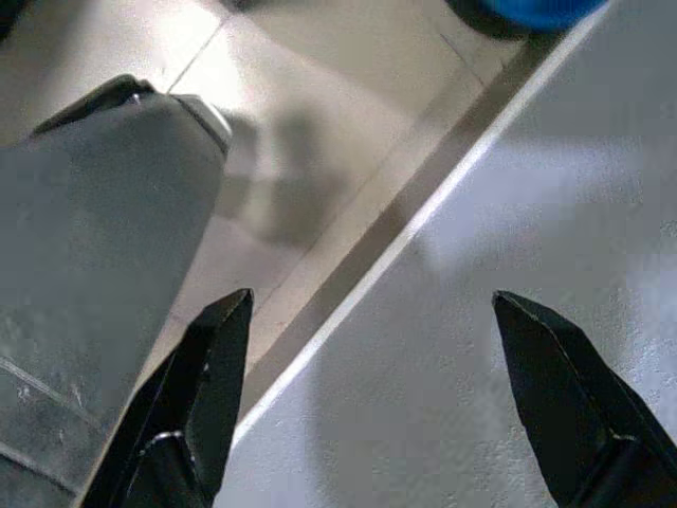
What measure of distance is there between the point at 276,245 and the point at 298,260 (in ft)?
0.149

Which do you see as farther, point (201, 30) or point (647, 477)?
point (201, 30)

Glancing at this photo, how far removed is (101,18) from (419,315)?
55.5 centimetres

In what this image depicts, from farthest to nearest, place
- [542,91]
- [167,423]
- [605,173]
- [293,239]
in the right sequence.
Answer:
[293,239], [542,91], [605,173], [167,423]

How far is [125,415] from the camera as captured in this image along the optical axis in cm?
7.1

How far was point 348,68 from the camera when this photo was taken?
0.595 m

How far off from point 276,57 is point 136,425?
2.039 ft

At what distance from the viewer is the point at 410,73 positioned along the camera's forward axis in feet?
2.007

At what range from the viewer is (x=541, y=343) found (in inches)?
3.66

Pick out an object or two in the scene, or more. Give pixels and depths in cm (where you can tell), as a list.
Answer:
- pale wall [444,360]
- tiled floor [317,105]: 64.9 cm

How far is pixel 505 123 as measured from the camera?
1.911 feet

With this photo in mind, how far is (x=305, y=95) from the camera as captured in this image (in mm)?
641

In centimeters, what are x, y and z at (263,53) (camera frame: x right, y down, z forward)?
(-10.7, -27.6, 60.8)

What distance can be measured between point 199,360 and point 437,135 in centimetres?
61.9

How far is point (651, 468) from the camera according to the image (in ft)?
0.227

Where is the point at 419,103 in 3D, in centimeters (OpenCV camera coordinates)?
(11.7, -21.2, 62.7)

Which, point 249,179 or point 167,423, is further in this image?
point 249,179

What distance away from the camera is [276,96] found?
63.0 centimetres
